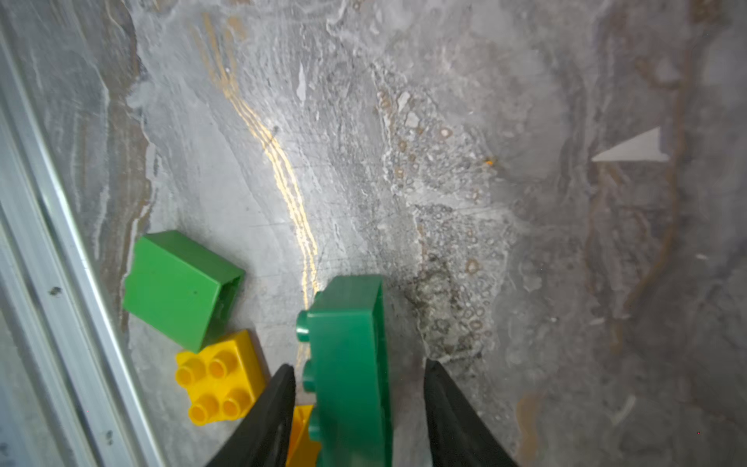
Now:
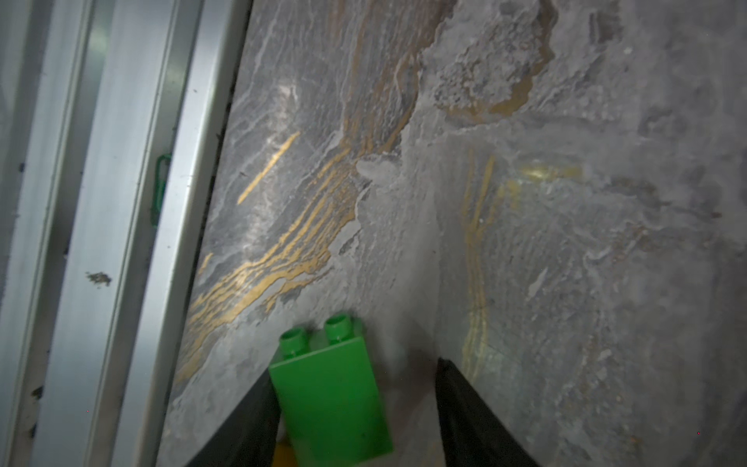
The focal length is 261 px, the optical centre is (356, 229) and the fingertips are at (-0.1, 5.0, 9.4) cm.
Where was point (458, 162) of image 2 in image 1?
[184, 39]
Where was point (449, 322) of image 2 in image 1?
[254, 170]
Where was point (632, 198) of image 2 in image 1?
out of view
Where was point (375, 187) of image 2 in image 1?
[146, 108]
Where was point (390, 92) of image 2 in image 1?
[114, 31]
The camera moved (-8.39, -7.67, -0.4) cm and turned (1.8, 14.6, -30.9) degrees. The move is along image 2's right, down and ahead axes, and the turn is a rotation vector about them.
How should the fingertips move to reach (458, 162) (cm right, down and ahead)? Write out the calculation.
Same point in image 1: (184, 39)
Lens distortion: small
Without the rotation = (184, 39) rotated by (-1.8, -14.6, 30.9) degrees = (230, -66)
Parallax in x = 230 − 458 = -228 px
Pixels from centre = 230 − 356 = -126 px
Depth = (focal length × move right − pixels from centre × move ahead) ÷ parallax = (261 × (-8.39) − (-126) × (-0.4)) ÷ (-228) = (-2189.79 − 50.4) ÷ (-228) = -2240.19 ÷ (-228) = 9.8 cm
Right of the camera = (x − centre x) × depth ÷ focal length = (458 − 356) × 9.8 ÷ 261 = 3.8 cm
Down from the camera = (y − centre y) × depth ÷ focal length = (162 − 229) × 9.8 ÷ 261 = -2.5 cm
Offset = (right, down, depth) − fingertips = (3.8, -2.5, 9.8) − (-0.1, 5.0, 9.4) = (3.9, -7.5, 0.4) cm
Between the fingers? no
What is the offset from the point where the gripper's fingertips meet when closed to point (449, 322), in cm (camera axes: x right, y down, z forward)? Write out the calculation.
Same point in image 1: (254, 170)
Lens distortion: small
Without the rotation = (254, 170) rotated by (-1.8, -14.6, 30.9) degrees = (223, 104)
Parallax in x = 223 − 449 = -226 px
Pixels from centre = 223 − 356 = -133 px
Depth = (focal length × move right − pixels from centre × move ahead) ÷ parallax = (261 × (-8.39) − (-133) × (-0.4)) ÷ (-226) = (-2189.79 − 53.2) ÷ (-226) = -2242.99 ÷ (-226) = 9.9 cm
Right of the camera ≈ 3.5 cm
Down from the camera ≈ 3.3 cm
Offset = (right, down, depth) − fingertips = (3.5, 3.3, 9.9) − (-0.1, 5.0, 9.4) = (3.6, -1.7, 0.5) cm
Between the fingers? maybe
